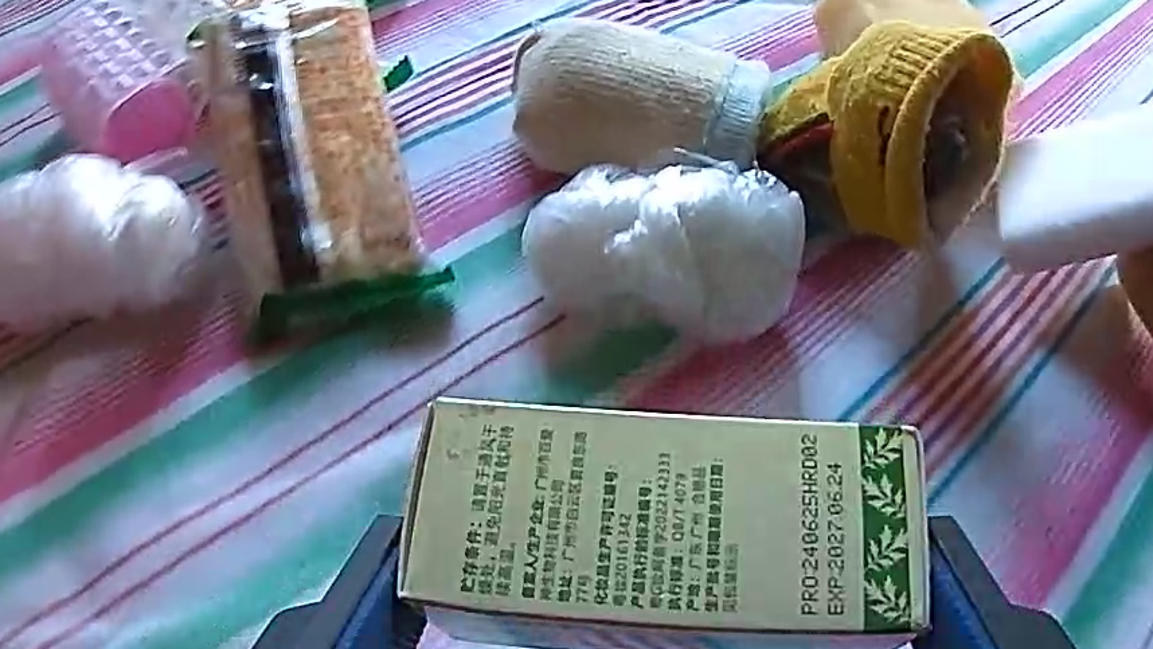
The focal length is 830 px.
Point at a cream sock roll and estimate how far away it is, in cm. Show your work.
Location: (634, 100)
Endpoints: (512, 96), (765, 96)
Apparent span = 765 - 512 = 253 px
Physical span ≈ 7.1 cm
Depth = focal length · physical span / apparent span = 830 · 7.1 / 253 = 23.3 cm
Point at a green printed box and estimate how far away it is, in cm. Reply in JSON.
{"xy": [661, 530], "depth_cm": 10.0}
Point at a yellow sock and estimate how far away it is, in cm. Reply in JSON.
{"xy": [917, 126], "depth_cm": 20.4}
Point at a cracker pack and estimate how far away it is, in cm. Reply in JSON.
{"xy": [319, 160], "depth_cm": 20.3}
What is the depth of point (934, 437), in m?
0.209
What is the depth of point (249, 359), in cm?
19.2
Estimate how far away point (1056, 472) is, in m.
0.206
